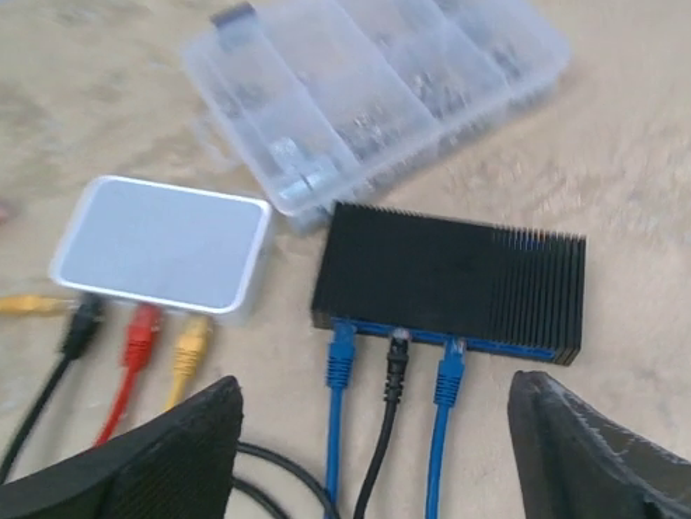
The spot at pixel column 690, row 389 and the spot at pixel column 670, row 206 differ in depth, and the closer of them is the spot at pixel column 690, row 389.
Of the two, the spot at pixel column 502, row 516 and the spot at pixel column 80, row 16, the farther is the spot at pixel column 80, row 16.
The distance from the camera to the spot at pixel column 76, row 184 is 15.2 inches.
